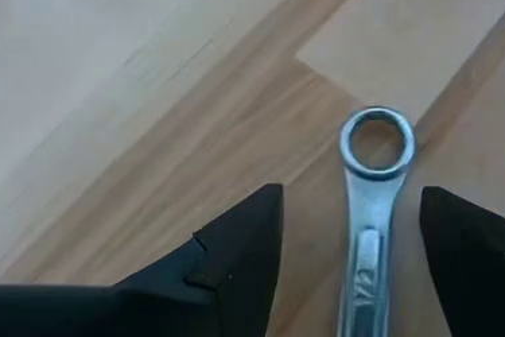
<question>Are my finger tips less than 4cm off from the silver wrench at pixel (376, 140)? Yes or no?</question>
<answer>Yes.</answer>
